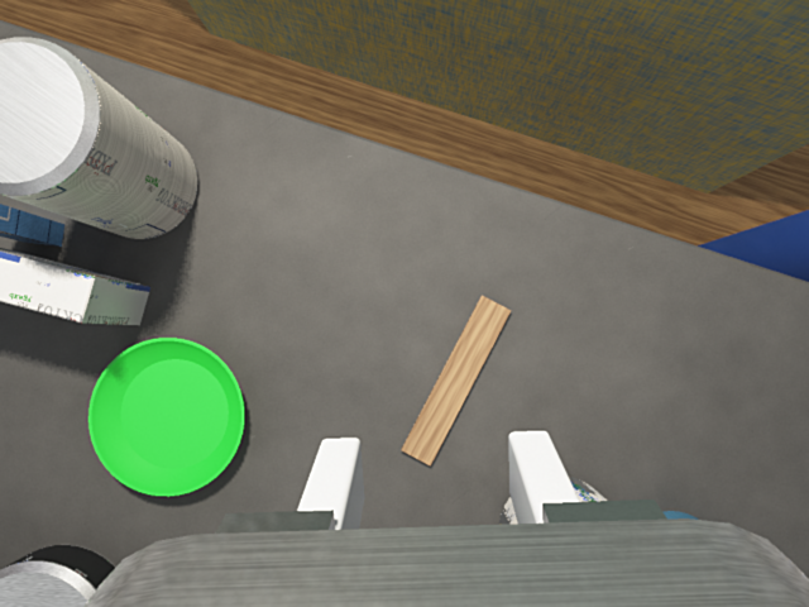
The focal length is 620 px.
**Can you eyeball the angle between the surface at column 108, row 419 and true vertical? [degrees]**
45 degrees

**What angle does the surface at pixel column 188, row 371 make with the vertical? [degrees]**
90 degrees

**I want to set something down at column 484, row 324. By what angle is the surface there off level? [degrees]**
0 degrees

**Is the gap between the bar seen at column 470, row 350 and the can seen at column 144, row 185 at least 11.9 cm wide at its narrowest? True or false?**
true

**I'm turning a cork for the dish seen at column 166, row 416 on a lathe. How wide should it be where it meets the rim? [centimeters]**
8.5 cm

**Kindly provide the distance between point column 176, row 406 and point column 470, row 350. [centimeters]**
17.4 cm

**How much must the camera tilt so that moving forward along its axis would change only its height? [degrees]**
3 degrees

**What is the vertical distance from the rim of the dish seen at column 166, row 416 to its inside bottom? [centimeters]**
1.2 cm

